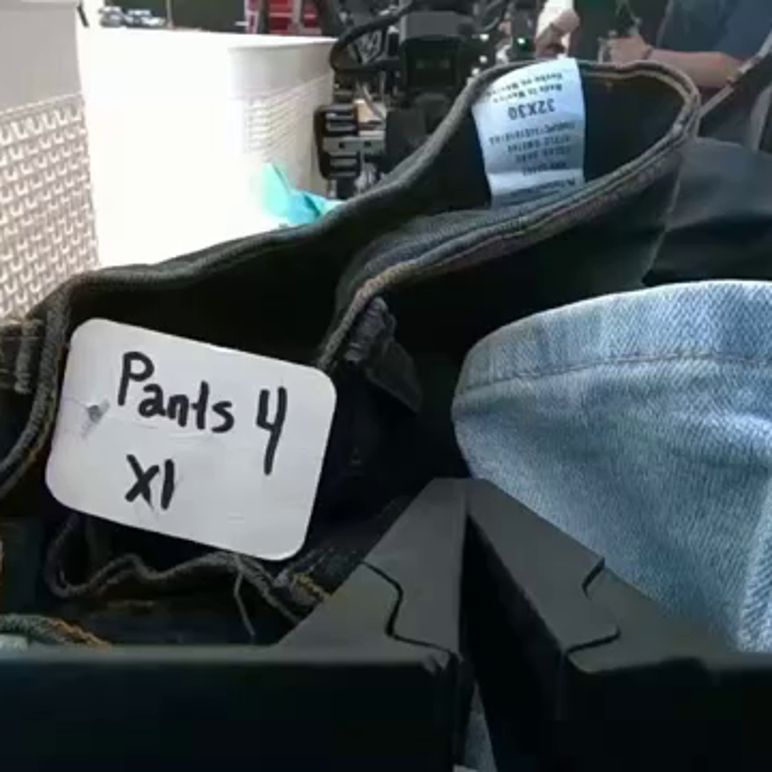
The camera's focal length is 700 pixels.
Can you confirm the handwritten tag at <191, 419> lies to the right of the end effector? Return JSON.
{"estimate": false}
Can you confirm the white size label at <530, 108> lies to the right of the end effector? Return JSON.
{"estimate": true}
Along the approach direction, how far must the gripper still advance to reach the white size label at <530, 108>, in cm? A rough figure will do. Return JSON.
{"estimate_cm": 11}
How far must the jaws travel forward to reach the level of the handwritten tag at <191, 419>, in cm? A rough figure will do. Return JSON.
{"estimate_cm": 2}
